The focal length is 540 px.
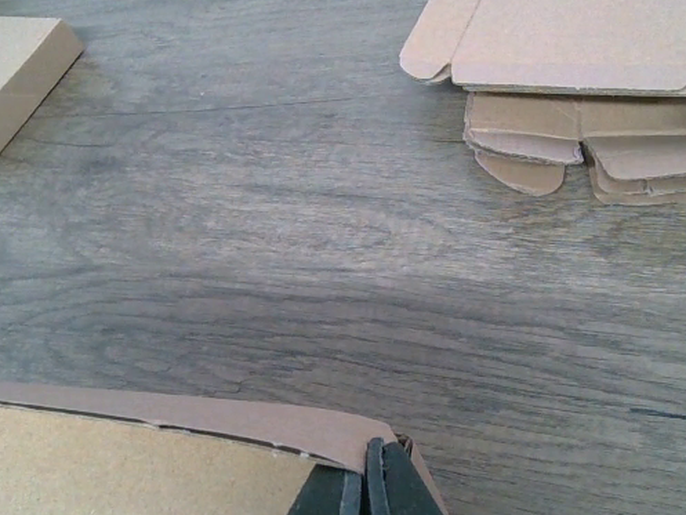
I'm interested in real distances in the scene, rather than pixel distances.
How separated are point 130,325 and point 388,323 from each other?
0.151 m

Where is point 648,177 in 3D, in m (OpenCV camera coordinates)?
(0.130, -0.034, 0.226)

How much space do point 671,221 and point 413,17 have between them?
0.749ft

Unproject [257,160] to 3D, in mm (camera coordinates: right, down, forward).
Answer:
(-55, -62, 350)

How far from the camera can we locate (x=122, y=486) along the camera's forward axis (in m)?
0.108

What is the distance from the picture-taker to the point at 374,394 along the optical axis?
0.803ft

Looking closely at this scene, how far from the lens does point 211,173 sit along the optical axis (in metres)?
0.356

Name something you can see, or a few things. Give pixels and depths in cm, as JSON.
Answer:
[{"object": "box", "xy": [94, 490], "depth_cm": 10.9}]

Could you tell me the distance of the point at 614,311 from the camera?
9.20 inches

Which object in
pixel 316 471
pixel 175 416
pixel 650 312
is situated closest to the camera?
pixel 316 471

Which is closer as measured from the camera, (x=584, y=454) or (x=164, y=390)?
(x=584, y=454)

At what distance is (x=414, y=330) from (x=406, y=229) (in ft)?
0.195

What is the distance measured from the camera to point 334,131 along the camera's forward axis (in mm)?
344

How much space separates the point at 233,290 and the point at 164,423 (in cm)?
19.1

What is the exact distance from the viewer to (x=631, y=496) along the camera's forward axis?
195 mm

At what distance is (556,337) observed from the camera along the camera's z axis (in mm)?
235

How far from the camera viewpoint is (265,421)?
10.8 cm

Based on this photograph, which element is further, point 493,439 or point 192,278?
point 192,278
